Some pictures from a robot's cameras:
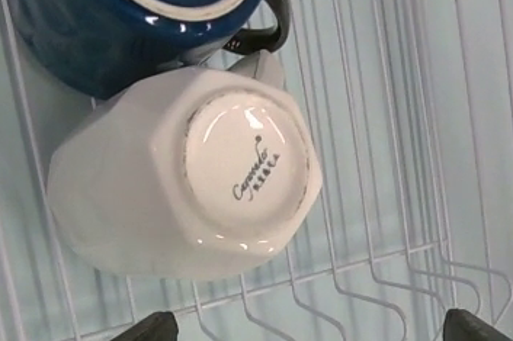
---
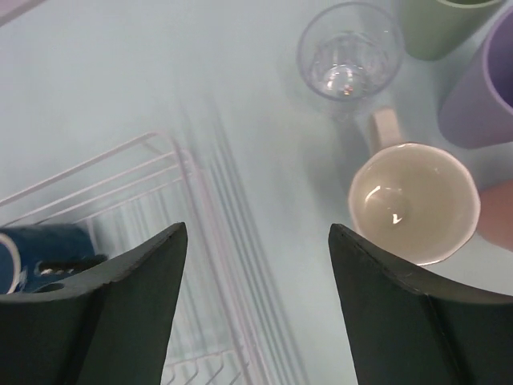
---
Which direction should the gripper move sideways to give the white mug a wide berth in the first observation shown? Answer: Right.
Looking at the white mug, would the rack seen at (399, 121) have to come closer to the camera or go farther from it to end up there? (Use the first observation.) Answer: Closer.
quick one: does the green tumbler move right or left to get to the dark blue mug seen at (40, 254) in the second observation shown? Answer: Left.
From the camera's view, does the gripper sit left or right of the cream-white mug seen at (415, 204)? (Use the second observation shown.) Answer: Left.
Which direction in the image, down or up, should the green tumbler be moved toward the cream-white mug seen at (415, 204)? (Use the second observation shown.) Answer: Down.
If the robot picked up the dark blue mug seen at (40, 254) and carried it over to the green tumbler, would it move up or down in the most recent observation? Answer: Up.
